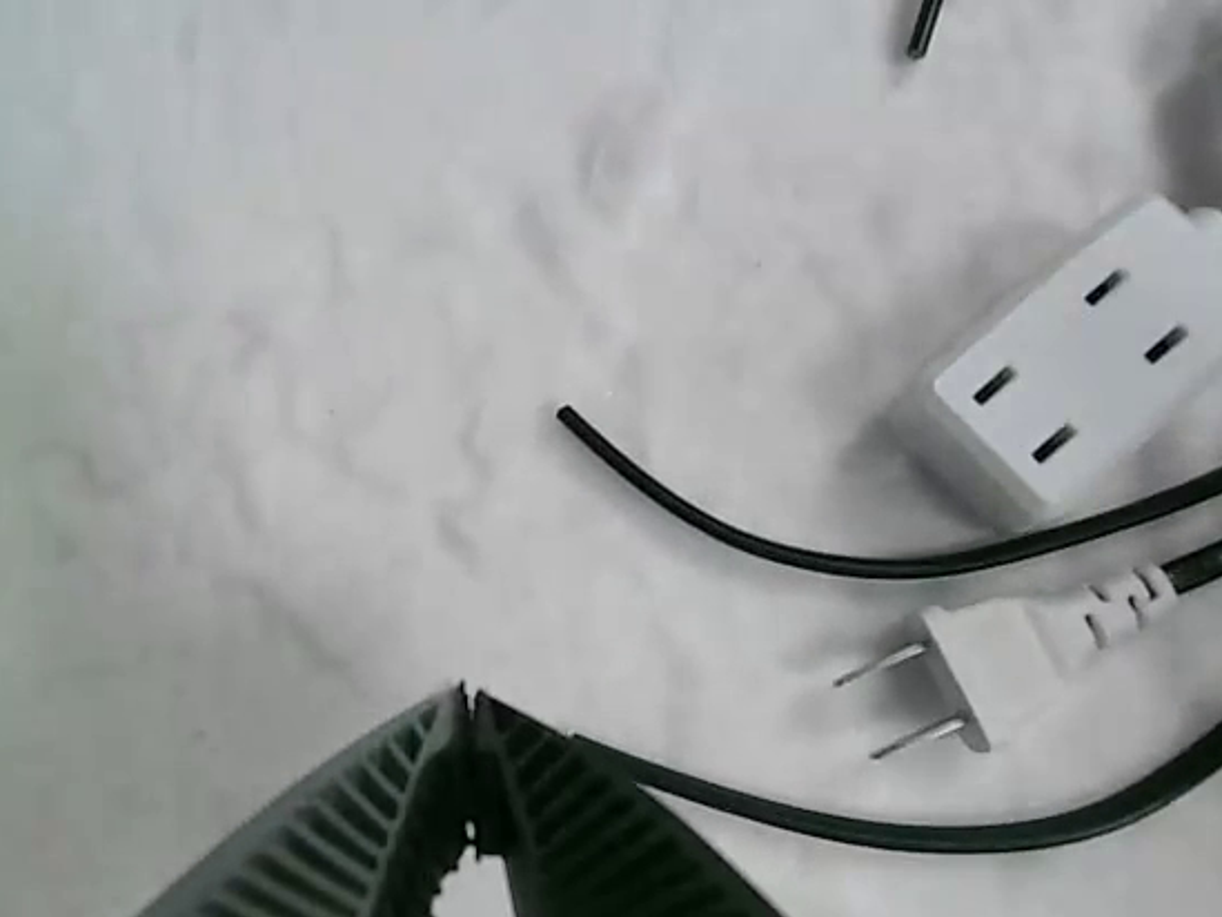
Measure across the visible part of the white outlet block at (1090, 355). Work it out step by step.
Actual size ≈ 2.5 cm
Edge pixels: (1033, 293), (1158, 428)
Size in the image = √((1158 − 1033)² + (428 − 293)²) = 184 px
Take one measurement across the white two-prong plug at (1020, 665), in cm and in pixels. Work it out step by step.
Actual size ≈ 1.7 cm
Edge pixels: (973, 603), (1050, 704)
Size in the image = √((1050 − 973)² + (704 − 603)²) = 127 px
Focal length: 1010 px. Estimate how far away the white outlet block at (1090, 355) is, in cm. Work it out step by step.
Depth = focal length × actual size / size in the image = 1010 × 2.5 / 184 = 13.7 cm
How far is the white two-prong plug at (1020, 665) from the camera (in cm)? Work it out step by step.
Depth = focal length × actual size / size in the image = 1010 × 1.7 / 127 = 13.5 cm
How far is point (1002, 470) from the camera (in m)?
0.14
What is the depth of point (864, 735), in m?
0.15
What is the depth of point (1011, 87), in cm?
15.1
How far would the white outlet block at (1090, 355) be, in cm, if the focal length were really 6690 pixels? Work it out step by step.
Depth = focal length × actual size / size in the image = 6690 × 2.5 / 184 = 90.9 cm
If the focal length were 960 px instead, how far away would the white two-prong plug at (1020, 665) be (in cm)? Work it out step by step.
Depth = focal length × actual size / size in the image = 960 × 1.7 / 127 = 12.9 cm
